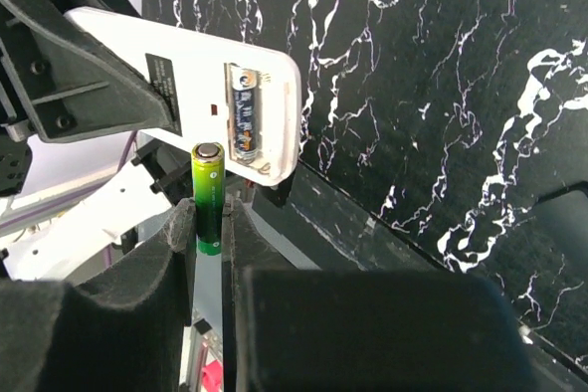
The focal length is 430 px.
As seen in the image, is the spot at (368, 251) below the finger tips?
Yes.
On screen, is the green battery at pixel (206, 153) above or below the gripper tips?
The green battery at pixel (206, 153) appears above the gripper tips in the image.
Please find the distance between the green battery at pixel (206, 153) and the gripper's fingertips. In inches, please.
The gap between the jaw tips and the green battery at pixel (206, 153) is about 1.1 inches.
